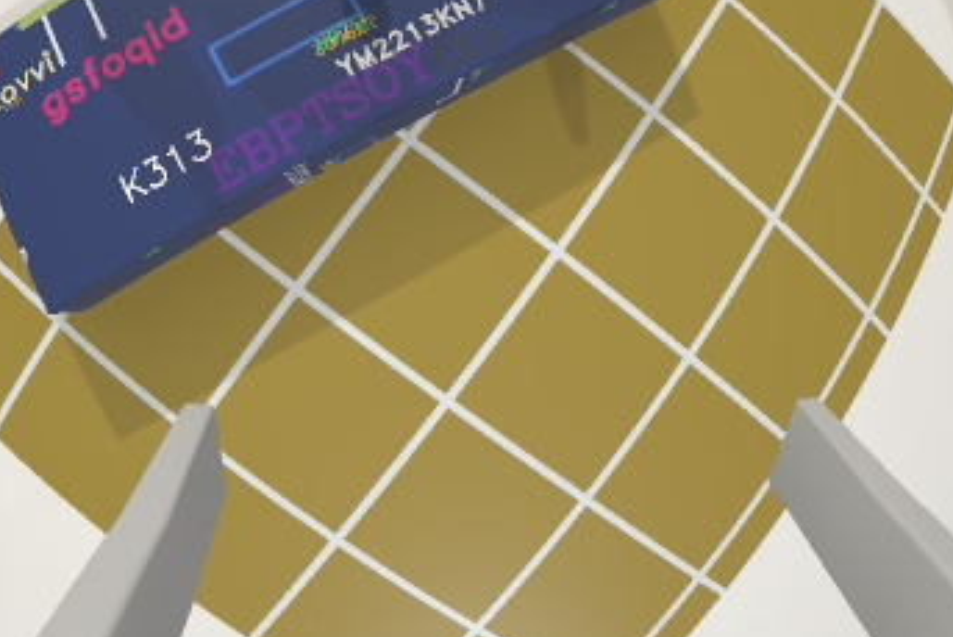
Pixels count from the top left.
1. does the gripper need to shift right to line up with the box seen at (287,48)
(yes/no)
No
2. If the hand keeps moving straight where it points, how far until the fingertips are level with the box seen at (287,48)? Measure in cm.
Around 9.8 centimeters
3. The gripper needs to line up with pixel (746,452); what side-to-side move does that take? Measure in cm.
10.1 centimeters to the right
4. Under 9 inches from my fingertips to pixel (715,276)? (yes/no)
Yes
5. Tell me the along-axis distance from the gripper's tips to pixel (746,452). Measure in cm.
Around 7.7 centimeters
